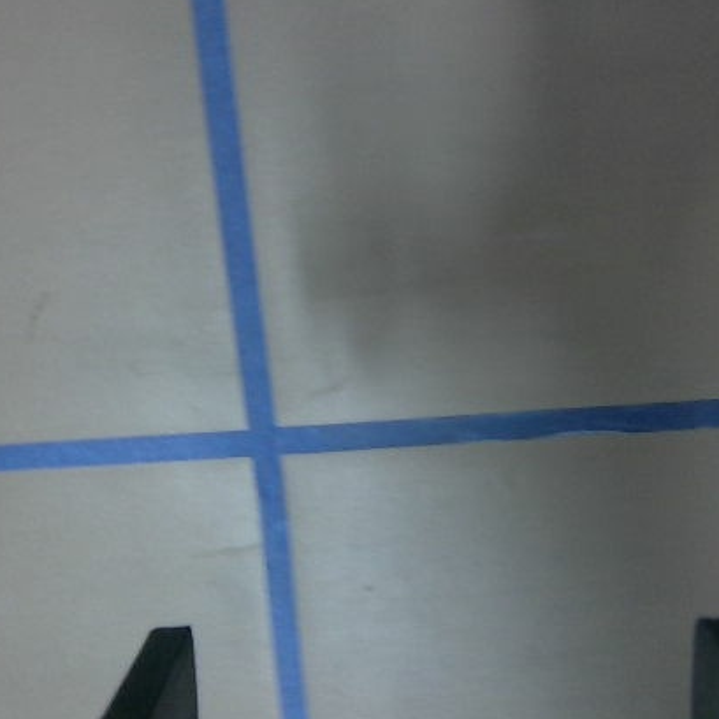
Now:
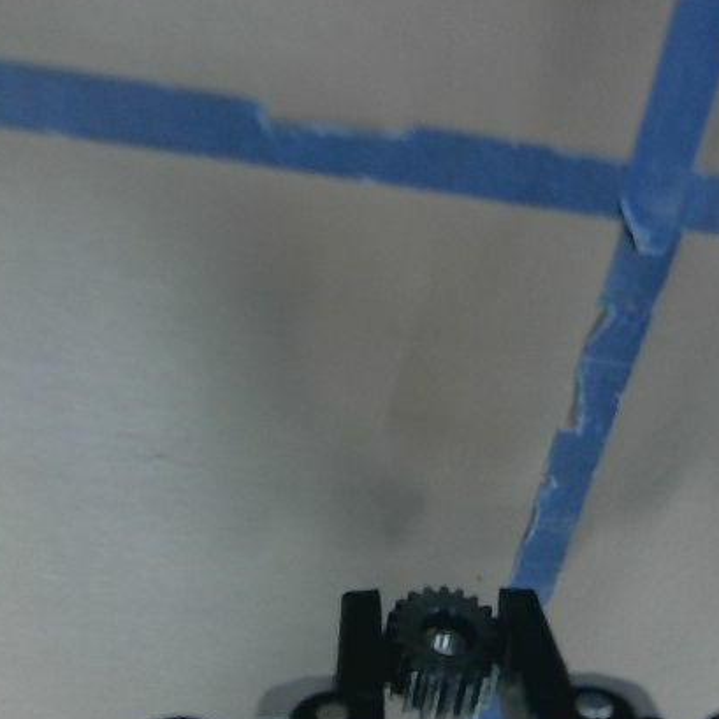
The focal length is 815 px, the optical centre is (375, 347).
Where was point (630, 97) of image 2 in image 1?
out of view
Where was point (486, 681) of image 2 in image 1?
on the gripper
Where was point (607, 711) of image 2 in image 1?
on the gripper
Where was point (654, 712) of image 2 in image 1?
on the gripper
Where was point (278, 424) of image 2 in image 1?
out of view
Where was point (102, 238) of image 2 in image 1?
[717, 471]
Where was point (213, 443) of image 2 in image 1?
out of view
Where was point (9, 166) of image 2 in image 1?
[673, 446]
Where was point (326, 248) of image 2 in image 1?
out of view
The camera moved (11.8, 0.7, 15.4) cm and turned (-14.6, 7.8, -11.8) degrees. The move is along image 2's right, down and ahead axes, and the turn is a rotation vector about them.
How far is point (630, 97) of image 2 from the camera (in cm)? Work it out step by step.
Same point in image 1: out of view, so can't triangulate
Estimated depth ≈ 12.5 cm
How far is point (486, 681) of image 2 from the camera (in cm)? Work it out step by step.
Same point in image 1: it moves with the camera, so can't triangulate
Estimated depth ≈ 12.8 cm
